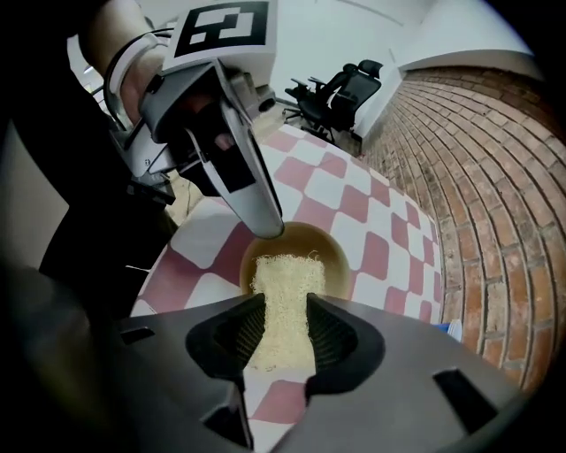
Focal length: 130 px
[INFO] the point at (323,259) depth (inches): 5.9
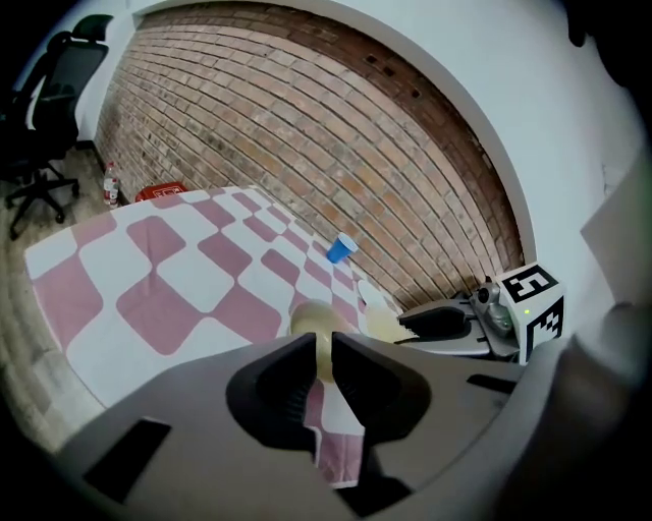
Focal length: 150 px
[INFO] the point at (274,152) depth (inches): 18.6
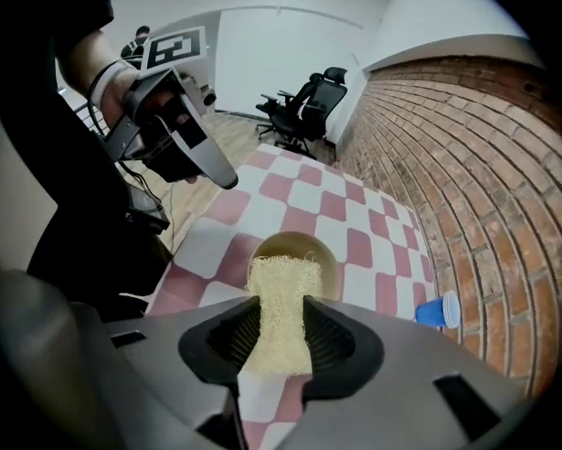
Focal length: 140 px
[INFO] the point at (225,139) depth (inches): 68.8
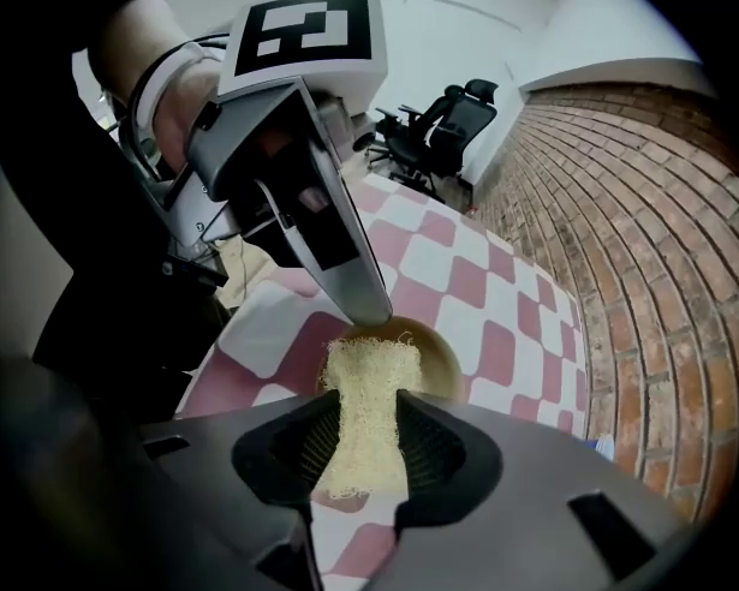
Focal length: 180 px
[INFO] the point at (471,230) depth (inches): 12.7
